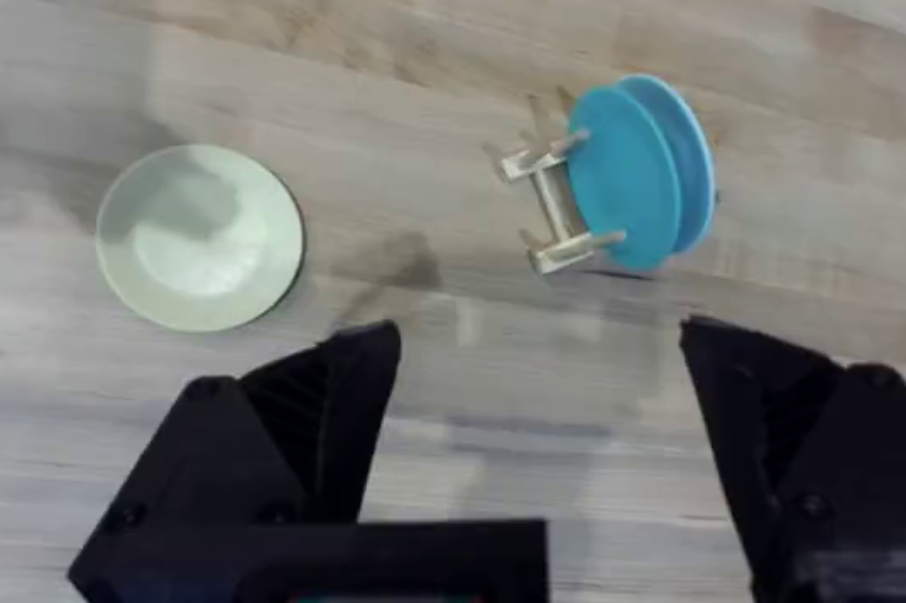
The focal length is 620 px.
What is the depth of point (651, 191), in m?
0.351
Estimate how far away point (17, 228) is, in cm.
36.1
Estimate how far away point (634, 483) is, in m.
0.455
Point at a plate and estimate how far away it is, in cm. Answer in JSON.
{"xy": [200, 225], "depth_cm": 37.9}
